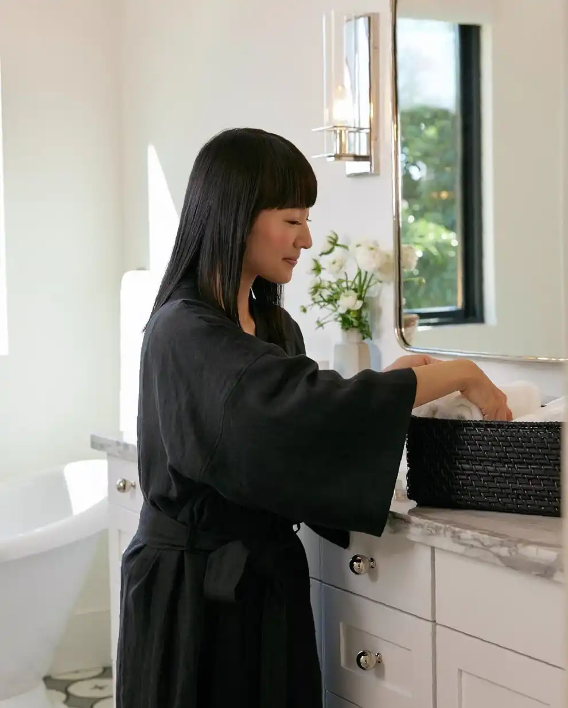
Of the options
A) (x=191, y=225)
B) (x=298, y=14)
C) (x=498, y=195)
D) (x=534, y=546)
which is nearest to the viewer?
(x=534, y=546)

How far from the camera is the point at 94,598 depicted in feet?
10.5

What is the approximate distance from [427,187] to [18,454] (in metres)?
1.72

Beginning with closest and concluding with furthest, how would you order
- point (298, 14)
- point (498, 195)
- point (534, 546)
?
point (534, 546)
point (498, 195)
point (298, 14)

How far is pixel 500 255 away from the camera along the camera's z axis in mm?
1848

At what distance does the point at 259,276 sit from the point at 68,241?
5.55 ft

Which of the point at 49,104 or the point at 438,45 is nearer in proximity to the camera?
the point at 438,45

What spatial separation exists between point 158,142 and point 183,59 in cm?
28

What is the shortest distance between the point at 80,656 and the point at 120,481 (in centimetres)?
125

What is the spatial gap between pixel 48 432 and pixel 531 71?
200cm

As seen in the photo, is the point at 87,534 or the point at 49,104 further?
the point at 49,104

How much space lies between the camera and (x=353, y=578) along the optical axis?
154cm

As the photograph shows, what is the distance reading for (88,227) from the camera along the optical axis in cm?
321

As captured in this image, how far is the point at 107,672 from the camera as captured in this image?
309cm

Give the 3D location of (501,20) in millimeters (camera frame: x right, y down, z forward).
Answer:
(409, -628, 1821)

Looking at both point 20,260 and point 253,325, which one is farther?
point 20,260

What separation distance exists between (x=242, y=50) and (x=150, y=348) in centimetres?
144

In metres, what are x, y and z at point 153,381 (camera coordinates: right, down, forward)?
(-0.19, 0.04, 1.42)

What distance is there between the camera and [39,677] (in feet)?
8.68

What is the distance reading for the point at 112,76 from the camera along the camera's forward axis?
3.24 meters

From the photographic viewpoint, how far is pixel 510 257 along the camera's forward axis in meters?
1.82

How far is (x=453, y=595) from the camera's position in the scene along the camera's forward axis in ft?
4.48

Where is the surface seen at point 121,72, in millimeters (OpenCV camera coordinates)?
(-545, -942, 3240)
